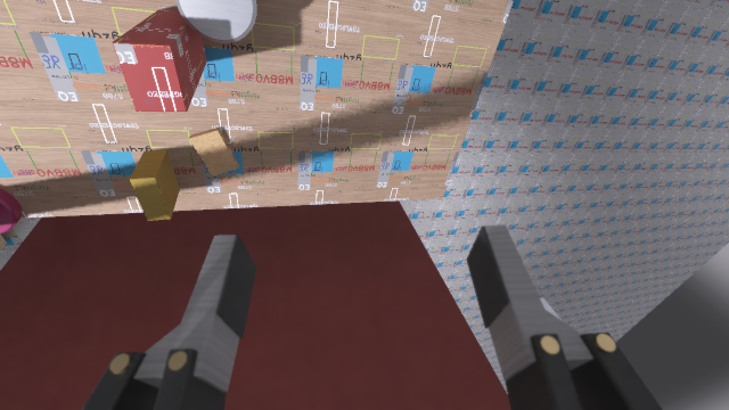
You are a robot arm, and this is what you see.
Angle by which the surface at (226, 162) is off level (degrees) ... 1°
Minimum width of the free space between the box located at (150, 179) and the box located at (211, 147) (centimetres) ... 4.2 centimeters
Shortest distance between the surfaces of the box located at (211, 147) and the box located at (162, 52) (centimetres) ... 9.4 centimeters
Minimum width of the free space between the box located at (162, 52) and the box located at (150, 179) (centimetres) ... 13.6 centimeters
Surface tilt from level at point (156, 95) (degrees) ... 0°
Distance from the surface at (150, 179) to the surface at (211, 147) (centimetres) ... 9.8 centimeters
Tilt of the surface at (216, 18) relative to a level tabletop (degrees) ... 0°
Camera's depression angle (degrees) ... 48°
